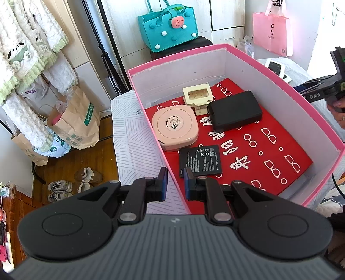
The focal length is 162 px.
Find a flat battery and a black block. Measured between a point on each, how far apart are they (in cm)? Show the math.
Flat battery: at (200, 161), depth ≈ 23.6 cm
Black block: at (235, 112), depth ≈ 25.6 cm
Gap across the image ≈ 9.9 cm
Depth gap = 25.6 - 23.6 = 2.0 cm
Distance = √(gap across the image² + depth gap²) = √(9.9² + 2.0²) = 10.1 cm
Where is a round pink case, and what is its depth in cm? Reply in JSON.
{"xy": [175, 129], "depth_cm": 25.3}
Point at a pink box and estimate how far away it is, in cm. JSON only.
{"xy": [237, 53], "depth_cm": 26.5}
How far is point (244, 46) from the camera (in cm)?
109.0
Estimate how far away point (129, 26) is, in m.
0.76
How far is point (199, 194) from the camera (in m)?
0.10
